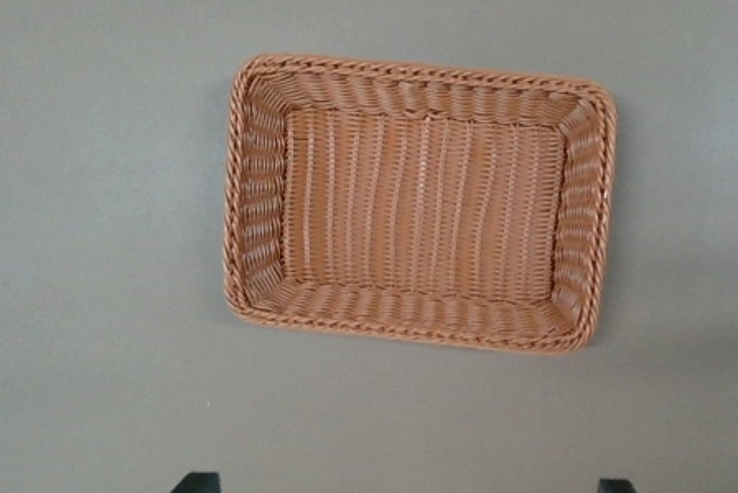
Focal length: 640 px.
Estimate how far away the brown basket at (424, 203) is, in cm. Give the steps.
Actual size: about 33.9 cm
Edge pixels: (228, 186), (606, 219)
Size in the image = sqrt((606 - 228)^2 + (219 - 186)^2) = 379 px
Distance from the camera = focal length * actual size / size in the image = 640 * 33.9 / 379 = 57.2 cm
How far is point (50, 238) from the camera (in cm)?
64.9
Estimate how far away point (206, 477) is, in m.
0.14
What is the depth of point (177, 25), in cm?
62.1
